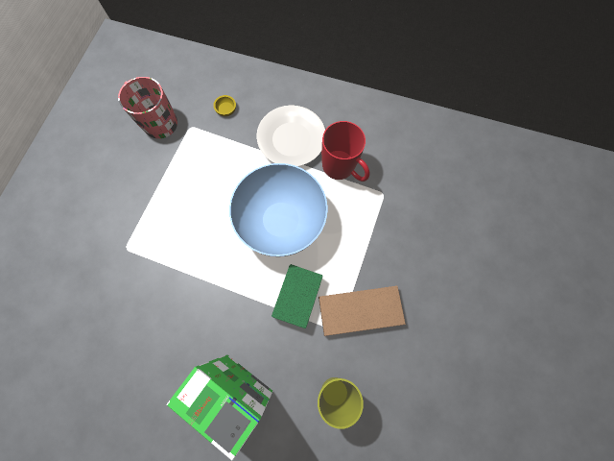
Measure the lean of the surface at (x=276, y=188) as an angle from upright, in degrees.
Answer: 45
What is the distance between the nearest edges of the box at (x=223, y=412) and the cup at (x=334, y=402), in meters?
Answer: 0.08
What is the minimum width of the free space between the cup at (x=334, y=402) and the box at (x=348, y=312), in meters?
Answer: 0.07
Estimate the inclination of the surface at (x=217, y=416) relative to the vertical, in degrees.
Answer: 90
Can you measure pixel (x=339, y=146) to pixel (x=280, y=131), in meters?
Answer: 0.14
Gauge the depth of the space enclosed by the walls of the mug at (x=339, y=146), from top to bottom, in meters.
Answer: 0.10
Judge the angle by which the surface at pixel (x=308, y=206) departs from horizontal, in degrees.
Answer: 44
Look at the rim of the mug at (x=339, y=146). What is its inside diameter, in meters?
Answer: 0.08
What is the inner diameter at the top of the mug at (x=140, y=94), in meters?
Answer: 0.08
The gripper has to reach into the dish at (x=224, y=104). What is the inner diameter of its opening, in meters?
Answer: 0.04
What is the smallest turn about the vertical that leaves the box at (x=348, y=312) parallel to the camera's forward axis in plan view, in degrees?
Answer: 79
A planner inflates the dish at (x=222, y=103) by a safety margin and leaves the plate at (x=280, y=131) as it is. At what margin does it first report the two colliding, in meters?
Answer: 0.07
